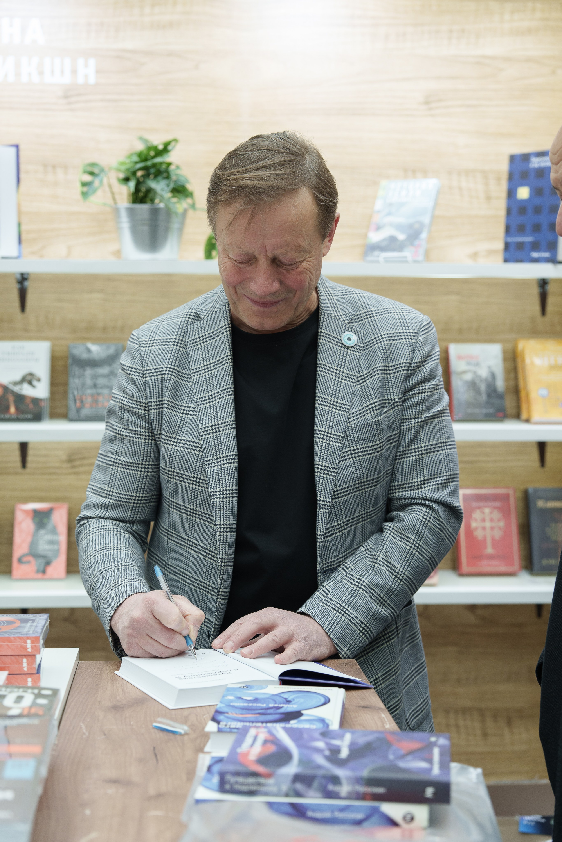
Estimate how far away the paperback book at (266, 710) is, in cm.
166.9
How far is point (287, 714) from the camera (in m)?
1.657
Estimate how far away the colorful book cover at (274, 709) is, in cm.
166.9
